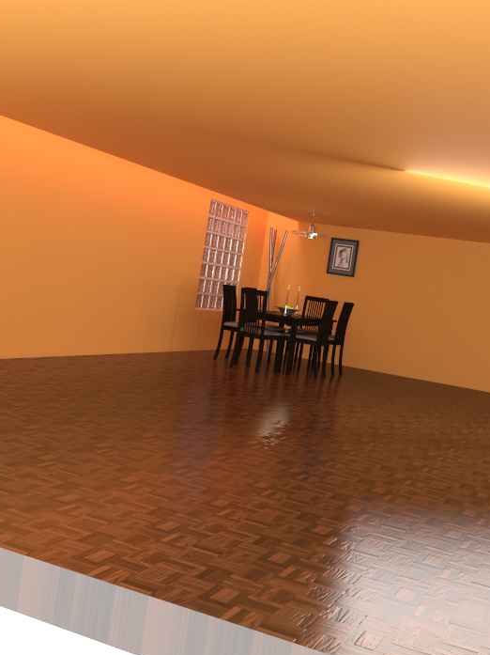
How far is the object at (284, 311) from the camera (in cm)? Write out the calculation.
Edge pixels: (268, 311), (301, 312)
Physical size ≈ 34.9 cm
Size in the image = √((301 − 268)² + (312 − 311)²) = 33 px
Focal length ≈ 830 px
Distance from the camera = focal length × physical size / size in the image = 830 × 34.9 / 33 = 877.8 cm
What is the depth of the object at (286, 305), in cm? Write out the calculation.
Edge pixels: (287, 285), (285, 315)
Physical size ≈ 31.1 cm
Size in the image = √((287 − 285)² + (315 − 285)²) = 30 px
Distance from the camera = focal length × physical size / size in the image = 830 × 31.1 / 30 = 860.4 cm
